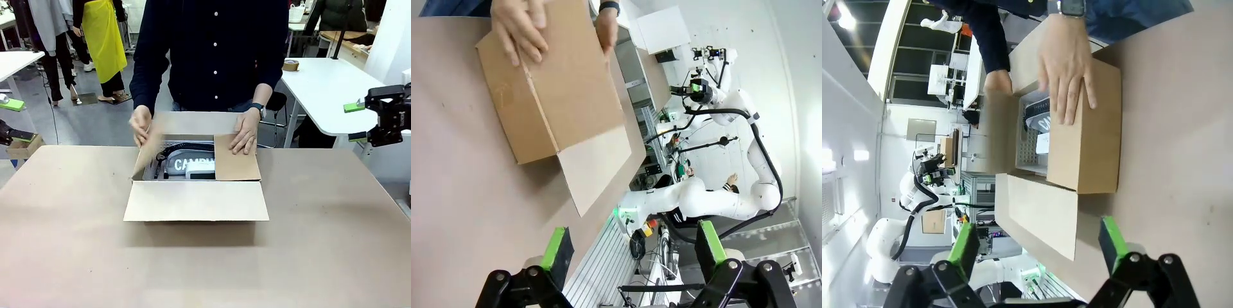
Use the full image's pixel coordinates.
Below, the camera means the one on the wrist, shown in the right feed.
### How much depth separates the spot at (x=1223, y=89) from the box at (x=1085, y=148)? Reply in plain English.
Close to 14.7 centimeters.

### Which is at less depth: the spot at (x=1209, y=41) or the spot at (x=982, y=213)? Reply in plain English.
the spot at (x=1209, y=41)

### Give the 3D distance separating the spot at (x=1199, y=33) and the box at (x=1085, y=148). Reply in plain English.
That's roughly 27.9 centimeters.

